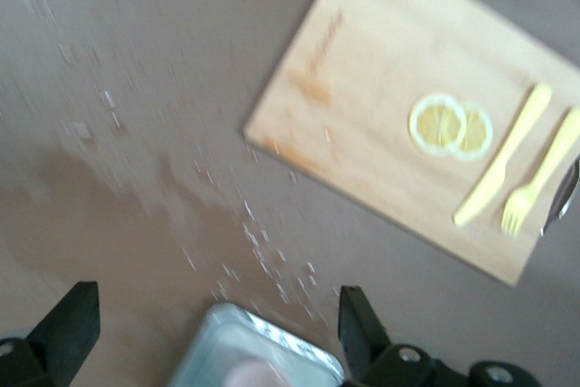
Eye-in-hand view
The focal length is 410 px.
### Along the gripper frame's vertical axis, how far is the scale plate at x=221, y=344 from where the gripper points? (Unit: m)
0.127 m down

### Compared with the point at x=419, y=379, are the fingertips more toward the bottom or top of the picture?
top

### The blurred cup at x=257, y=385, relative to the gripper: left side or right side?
right

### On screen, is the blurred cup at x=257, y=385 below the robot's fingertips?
yes

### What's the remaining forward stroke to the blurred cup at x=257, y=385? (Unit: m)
0.155 m

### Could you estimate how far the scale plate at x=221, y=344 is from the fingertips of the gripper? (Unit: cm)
23.0 cm

